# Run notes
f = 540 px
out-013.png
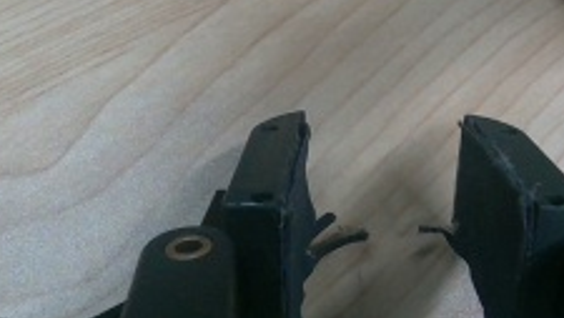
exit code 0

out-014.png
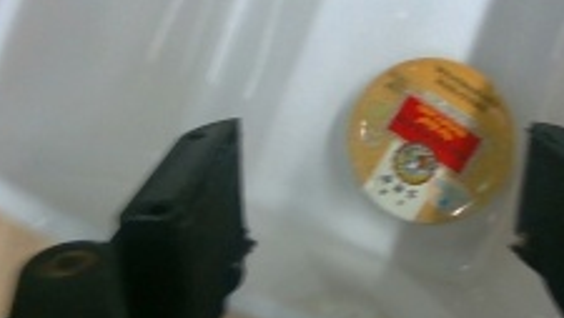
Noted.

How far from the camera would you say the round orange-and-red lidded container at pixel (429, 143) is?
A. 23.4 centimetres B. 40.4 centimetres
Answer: A
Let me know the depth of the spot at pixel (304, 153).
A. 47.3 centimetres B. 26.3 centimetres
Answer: B
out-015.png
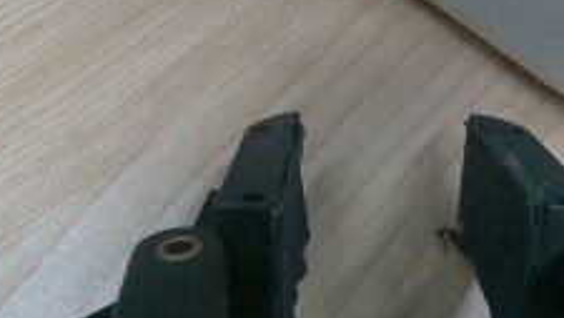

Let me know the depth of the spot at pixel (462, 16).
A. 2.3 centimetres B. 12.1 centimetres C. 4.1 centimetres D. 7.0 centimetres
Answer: B
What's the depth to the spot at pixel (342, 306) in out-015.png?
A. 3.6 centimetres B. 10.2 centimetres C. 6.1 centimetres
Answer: B
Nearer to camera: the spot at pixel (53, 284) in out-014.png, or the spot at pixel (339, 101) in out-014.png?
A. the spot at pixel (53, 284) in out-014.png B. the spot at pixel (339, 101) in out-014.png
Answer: A
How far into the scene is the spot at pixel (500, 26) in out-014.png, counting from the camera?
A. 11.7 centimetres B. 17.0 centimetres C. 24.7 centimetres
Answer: C
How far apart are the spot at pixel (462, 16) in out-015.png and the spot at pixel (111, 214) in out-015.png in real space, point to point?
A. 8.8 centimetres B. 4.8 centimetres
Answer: A
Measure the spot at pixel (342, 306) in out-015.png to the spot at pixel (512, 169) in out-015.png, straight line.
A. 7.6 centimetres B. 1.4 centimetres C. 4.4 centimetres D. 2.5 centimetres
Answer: C
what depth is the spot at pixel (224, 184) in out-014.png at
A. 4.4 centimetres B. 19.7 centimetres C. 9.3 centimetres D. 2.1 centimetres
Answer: C
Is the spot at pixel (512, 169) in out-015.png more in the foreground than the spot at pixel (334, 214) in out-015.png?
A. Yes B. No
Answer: A
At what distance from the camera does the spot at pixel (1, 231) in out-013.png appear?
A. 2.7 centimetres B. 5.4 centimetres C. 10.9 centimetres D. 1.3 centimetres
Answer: C
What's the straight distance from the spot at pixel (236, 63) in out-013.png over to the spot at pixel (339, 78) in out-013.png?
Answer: 2.3 centimetres
